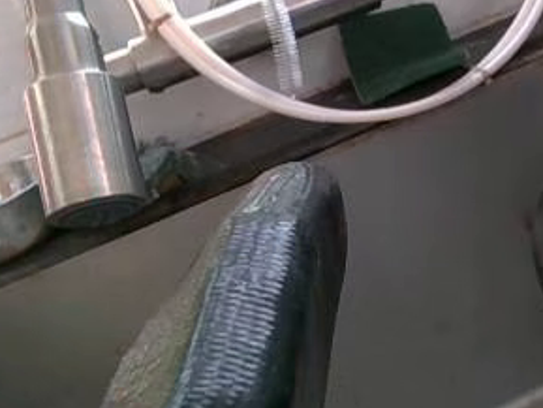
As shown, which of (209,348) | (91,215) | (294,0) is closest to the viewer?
(209,348)

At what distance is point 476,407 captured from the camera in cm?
48.6

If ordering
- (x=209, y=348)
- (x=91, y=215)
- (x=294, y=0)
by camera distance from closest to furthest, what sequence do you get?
(x=209, y=348) → (x=91, y=215) → (x=294, y=0)

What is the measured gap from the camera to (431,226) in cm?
43.4

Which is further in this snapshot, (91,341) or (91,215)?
(91,341)

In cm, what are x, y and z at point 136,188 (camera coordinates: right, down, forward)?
(-3.3, -0.4, 19.4)

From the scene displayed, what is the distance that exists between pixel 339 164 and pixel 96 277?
0.140 meters

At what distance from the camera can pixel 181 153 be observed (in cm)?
43.5

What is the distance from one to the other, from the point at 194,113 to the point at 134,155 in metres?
0.253

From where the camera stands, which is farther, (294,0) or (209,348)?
(294,0)

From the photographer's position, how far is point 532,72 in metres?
0.408

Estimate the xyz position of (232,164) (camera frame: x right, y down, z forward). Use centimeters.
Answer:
(-2.1, -2.3, 42.4)

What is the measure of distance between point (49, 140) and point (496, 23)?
339mm

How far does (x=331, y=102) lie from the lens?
0.437 meters

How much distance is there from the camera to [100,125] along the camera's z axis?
0.612ft

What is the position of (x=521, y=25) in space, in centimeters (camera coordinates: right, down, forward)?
(14.2, -10.2, 40.7)

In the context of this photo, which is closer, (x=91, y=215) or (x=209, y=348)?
(x=209, y=348)

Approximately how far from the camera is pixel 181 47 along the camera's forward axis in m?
0.380

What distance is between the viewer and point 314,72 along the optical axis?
0.444 m

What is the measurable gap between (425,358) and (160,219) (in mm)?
186

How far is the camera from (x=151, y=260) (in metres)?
0.415

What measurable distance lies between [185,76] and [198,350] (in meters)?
0.347

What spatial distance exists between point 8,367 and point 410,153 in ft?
0.796
